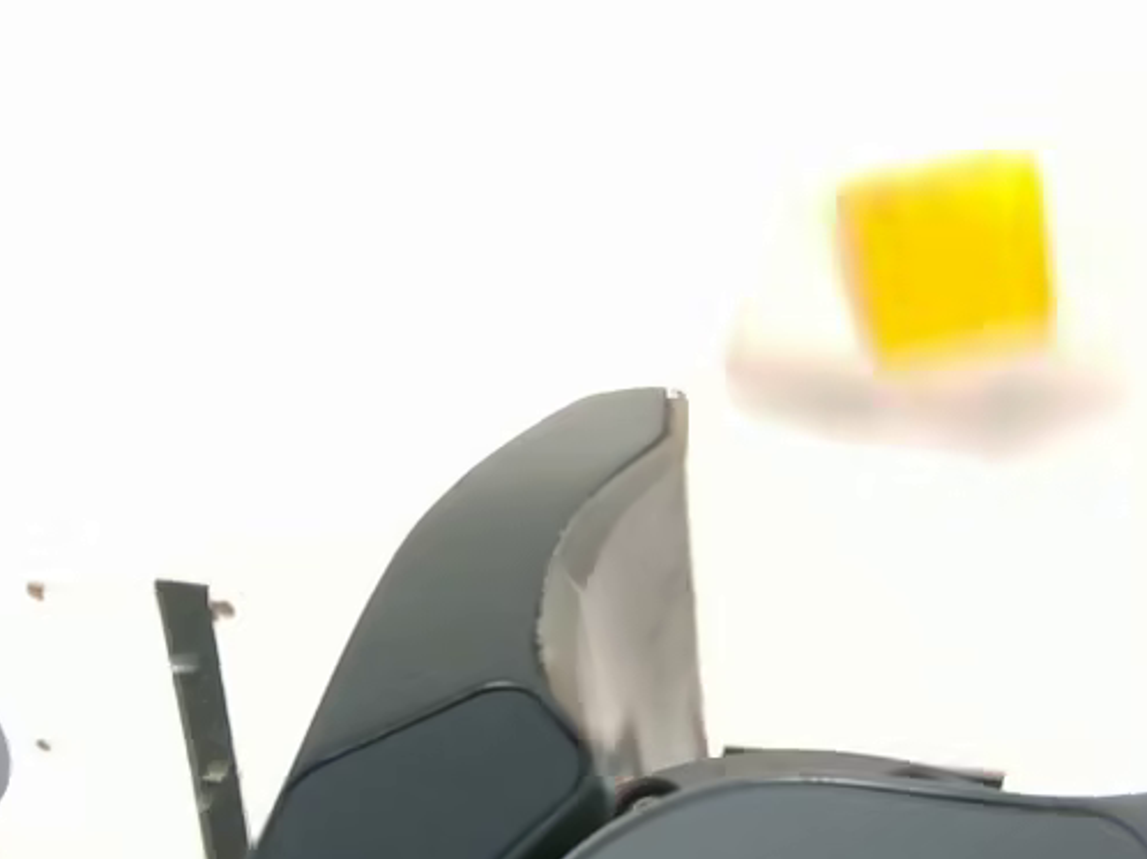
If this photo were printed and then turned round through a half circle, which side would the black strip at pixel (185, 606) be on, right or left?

Right

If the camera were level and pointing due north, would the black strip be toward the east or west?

West

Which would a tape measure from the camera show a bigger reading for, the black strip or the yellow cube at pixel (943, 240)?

The black strip

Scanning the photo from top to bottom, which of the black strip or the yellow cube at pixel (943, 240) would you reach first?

The yellow cube

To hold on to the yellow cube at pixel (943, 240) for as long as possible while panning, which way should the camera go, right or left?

Right

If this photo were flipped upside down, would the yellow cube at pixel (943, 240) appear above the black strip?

No

